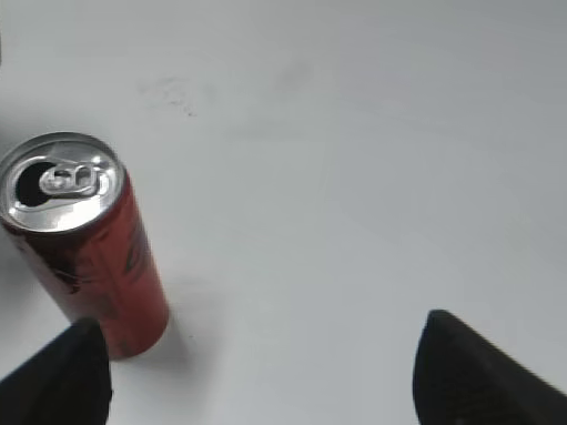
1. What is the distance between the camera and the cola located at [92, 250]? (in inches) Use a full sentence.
Along the camera's viewing axis, the cola located at [92, 250] is 9.0 inches out.
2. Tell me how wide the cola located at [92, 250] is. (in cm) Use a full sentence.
The cola located at [92, 250] has a width of 5.3 centimetres.
